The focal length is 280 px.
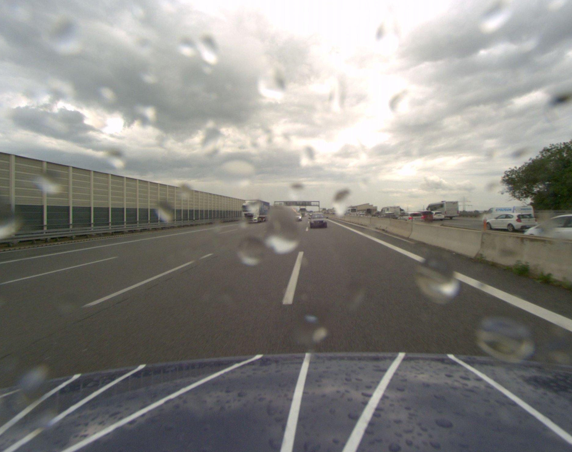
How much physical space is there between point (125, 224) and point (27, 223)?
9.04 meters

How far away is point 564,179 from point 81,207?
76.1m

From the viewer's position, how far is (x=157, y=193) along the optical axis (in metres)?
33.9

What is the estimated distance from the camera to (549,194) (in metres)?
55.4

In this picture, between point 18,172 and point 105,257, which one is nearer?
point 105,257

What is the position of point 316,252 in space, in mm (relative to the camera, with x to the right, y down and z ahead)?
(1298, 1033, 11107)

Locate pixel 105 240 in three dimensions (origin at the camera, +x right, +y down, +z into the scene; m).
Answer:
(-13.18, 1.01, 21.80)

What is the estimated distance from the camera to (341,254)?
1025 centimetres

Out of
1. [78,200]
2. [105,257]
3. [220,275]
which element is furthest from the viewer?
[78,200]

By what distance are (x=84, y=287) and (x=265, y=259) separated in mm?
4983

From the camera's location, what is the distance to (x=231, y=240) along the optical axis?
58.1 ft

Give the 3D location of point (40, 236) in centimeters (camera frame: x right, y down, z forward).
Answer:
(-1488, 59, 1838)

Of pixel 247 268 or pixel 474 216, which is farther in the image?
pixel 474 216

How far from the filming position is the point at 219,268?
29.1 ft

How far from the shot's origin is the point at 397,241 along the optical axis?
13.2m

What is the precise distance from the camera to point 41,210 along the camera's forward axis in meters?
20.0

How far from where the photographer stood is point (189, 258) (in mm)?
11275

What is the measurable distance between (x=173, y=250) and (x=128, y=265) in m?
3.65

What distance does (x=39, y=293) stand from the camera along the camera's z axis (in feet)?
22.9

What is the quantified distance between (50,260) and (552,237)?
69.2 ft

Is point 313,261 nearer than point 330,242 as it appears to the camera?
Yes

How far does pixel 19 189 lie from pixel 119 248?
8974mm

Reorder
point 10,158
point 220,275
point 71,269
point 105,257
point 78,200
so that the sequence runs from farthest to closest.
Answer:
point 78,200 > point 10,158 > point 105,257 > point 71,269 > point 220,275
